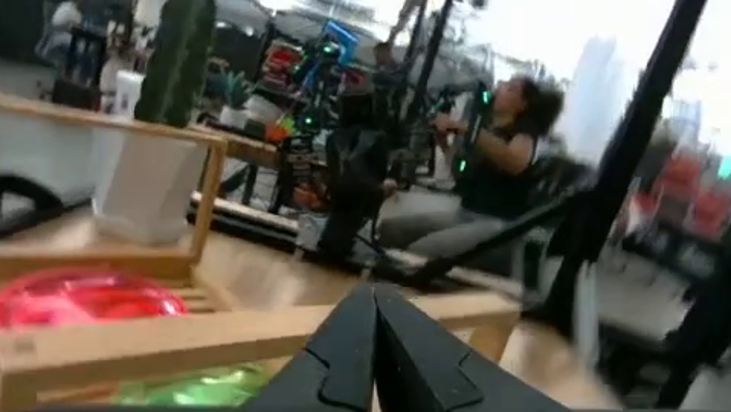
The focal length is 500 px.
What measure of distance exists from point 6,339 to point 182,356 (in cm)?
4.7

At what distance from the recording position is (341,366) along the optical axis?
6.8 cm

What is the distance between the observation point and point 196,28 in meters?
0.639

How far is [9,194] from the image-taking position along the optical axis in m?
0.590

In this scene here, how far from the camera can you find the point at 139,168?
60.7cm

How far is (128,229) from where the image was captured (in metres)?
0.626

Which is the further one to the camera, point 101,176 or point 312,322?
point 101,176

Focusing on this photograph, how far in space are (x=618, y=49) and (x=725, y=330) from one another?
188.81 inches

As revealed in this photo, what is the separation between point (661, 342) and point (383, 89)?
622 mm

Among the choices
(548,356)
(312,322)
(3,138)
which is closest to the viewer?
(312,322)

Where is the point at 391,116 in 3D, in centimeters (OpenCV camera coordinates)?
(3.3, -12.0, 67.9)

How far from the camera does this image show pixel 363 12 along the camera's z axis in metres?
5.088

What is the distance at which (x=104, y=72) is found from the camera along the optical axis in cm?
517.7

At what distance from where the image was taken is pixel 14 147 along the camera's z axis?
3.781 metres

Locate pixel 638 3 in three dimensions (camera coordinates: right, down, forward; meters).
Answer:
(2.549, -1.892, 4.842)

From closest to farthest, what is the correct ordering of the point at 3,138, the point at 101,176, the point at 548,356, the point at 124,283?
the point at 124,283, the point at 101,176, the point at 548,356, the point at 3,138

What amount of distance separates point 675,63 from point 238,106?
1.708 m

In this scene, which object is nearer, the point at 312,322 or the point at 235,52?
the point at 312,322

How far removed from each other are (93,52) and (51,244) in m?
5.481

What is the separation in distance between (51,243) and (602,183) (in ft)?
2.461

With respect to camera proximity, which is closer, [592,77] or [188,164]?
[188,164]

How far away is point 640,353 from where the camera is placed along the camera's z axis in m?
0.805

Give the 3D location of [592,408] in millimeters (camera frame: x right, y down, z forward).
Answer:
(262, 234, 578)
